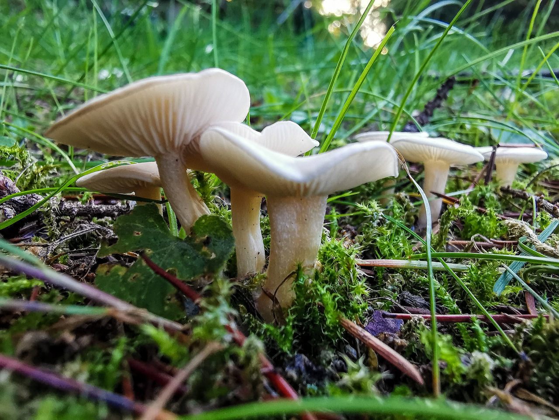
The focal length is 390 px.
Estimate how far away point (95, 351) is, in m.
0.072
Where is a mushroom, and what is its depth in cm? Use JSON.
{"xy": [159, 125], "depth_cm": 8.9}
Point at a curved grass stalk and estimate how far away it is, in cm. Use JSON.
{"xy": [460, 283], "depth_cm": 9.8}
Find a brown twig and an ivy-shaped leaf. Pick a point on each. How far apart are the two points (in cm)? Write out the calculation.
Brown twig: at (468, 317), depth: about 9.8 cm
Ivy-shaped leaf: at (163, 255), depth: about 9.3 cm
Difference across the image: about 7.7 cm
Depth difference = 9.8 - 9.3 = 0.5 cm
Total distance = sqrt(difference across the image^2 + depth difference^2) = sqrt(7.7^2 + 0.5^2) = 7.7 cm
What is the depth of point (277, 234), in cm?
9.7
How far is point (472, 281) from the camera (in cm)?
10.9
